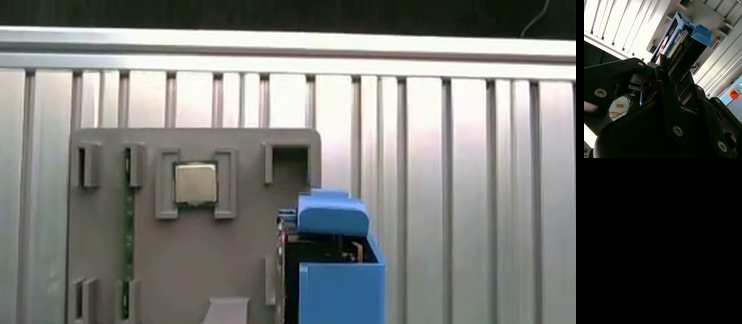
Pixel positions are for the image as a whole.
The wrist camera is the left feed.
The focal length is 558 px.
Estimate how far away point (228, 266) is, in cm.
45.7
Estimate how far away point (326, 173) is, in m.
0.474
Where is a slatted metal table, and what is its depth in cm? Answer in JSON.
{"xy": [543, 244], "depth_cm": 48.0}
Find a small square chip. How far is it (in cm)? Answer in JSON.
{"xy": [198, 186], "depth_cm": 44.6}
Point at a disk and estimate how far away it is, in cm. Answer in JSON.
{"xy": [337, 308], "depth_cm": 12.3}
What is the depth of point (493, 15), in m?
1.331
